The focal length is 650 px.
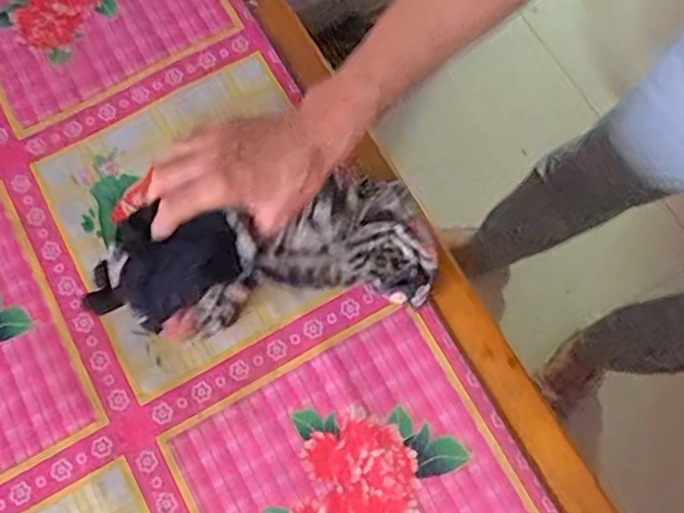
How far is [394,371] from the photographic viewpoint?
505 mm

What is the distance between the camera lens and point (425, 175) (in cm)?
136.1

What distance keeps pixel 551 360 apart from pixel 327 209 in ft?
2.53

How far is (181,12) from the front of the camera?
0.61m

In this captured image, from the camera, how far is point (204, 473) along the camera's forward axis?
490 mm

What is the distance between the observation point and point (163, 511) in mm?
480

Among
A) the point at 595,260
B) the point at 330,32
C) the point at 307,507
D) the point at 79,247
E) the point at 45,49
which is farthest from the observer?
the point at 330,32

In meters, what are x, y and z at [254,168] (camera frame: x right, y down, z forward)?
(-0.060, -0.061, 0.446)

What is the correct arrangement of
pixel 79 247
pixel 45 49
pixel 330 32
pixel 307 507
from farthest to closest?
pixel 330 32
pixel 45 49
pixel 79 247
pixel 307 507

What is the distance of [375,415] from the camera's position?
1.628ft

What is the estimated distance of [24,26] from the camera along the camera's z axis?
1.997ft

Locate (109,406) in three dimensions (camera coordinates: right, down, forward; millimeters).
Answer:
(-179, 115, 501)

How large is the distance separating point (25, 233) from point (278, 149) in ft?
0.80

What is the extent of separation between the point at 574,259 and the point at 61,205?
924 millimetres

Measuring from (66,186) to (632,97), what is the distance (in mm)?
560

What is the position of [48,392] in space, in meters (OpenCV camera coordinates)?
(-0.226, 0.105, 0.501)

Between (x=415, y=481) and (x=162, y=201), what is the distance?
278 mm

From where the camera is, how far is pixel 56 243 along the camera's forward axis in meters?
0.54

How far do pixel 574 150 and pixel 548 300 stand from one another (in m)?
0.44

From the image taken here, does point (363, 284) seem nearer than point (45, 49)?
Yes

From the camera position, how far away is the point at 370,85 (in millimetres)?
440
